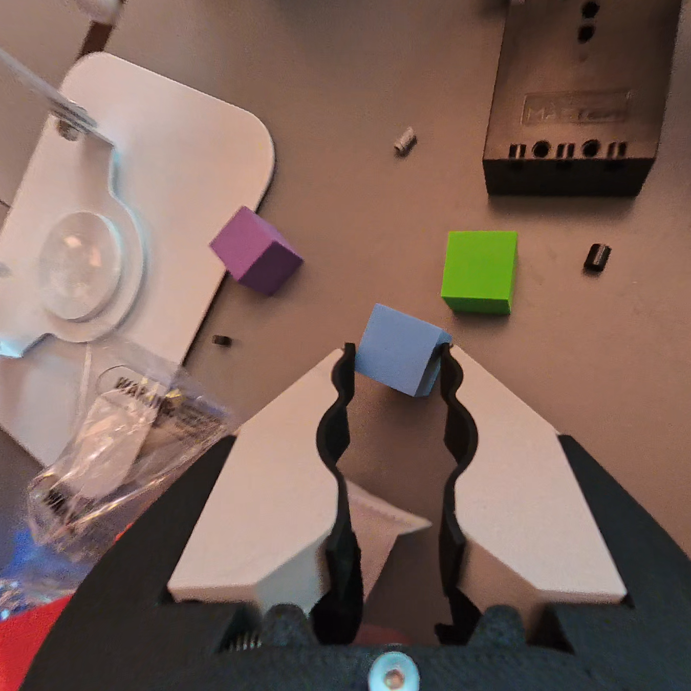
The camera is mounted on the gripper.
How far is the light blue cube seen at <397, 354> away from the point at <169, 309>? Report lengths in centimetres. approximately 14.6 centimetres
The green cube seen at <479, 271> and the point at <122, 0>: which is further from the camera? the point at <122, 0>
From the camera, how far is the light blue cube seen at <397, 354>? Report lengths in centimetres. approximately 14.1 centimetres
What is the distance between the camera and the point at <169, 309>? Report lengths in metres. approximately 0.237 metres
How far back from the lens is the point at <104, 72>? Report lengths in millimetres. approximately 282 millimetres
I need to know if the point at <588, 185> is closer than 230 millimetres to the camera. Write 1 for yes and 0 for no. 1
